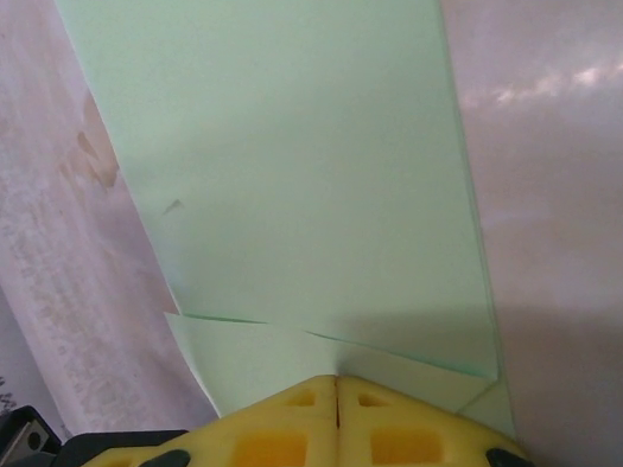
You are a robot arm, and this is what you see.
1. how far between point (344, 117) and point (283, 167)
Report lengths in cm.
1.8
2. Point (283, 167) or point (464, 232): which one is farther away from the camera?
point (283, 167)
3. Find the distance between point (375, 305) and the camera. Report lengths in cm.
7.7
4. Find out if point (507, 364) is farther than 12 cm from the camera
(Y/N)
N
5. Distance from point (444, 368) to point (464, 232), in cm?
2.3
6. Estimate the camera's range to point (444, 368). Report lengths in cm.
7.1
